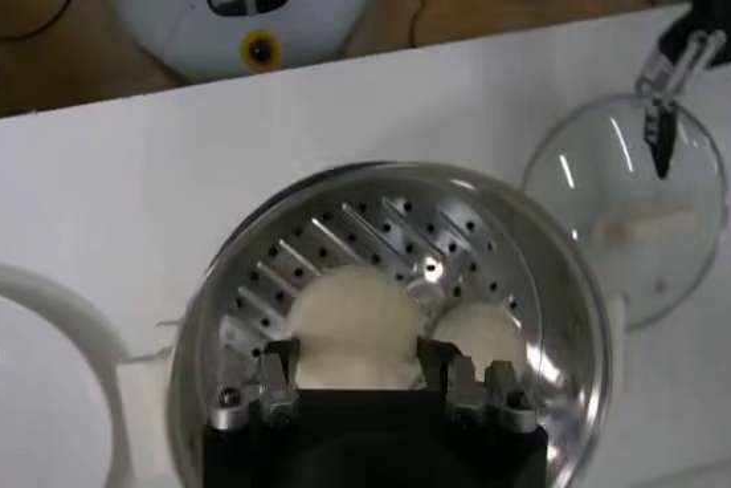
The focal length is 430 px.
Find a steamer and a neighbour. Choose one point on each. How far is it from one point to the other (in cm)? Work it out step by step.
Steamer: at (533, 284), depth ≈ 34.8 cm
Neighbour: at (480, 336), depth ≈ 32.0 cm
Offset in the image plane ≈ 6.3 cm
Depth offset = 34.8 - 32.0 = 2.8 cm
Total distance = sqrt(offset in the image plane^2 + depth offset^2) = sqrt(6.3^2 + 2.8^2) = 6.9 cm
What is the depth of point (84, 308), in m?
0.444
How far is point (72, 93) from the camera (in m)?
0.992
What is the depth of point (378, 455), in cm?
12.7
